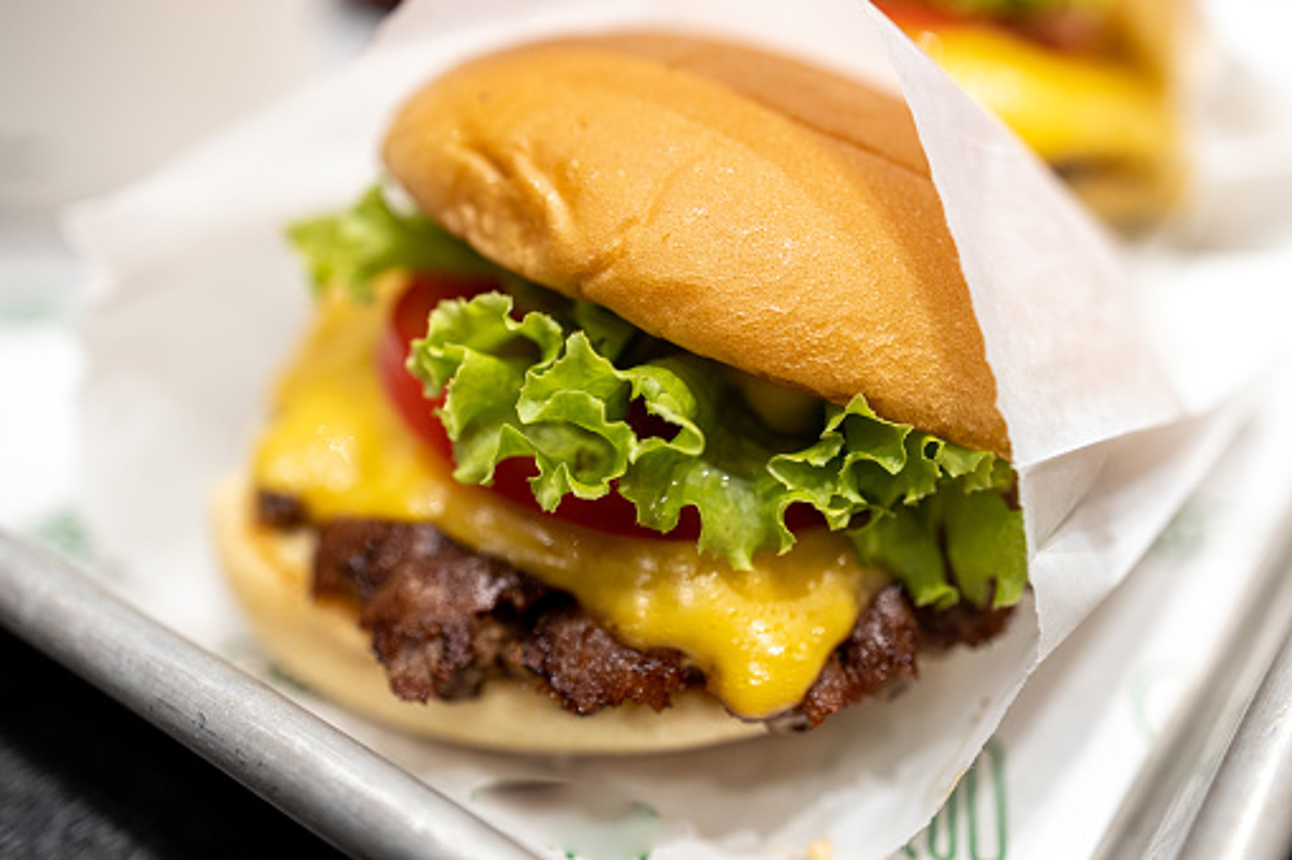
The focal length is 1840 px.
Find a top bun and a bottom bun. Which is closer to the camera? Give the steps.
Top bun: pixel (717, 211), depth ≈ 24.7 cm
Bottom bun: pixel (364, 678), depth ≈ 28.0 cm
Comparison: 24.7 < 28.0
Closer to the camera: top bun
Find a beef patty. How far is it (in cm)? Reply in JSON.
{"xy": [554, 638], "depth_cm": 25.8}
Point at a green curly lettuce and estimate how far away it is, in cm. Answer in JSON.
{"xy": [701, 417], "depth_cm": 25.0}
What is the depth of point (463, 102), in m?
0.28
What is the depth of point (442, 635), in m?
0.26
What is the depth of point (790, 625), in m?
0.25
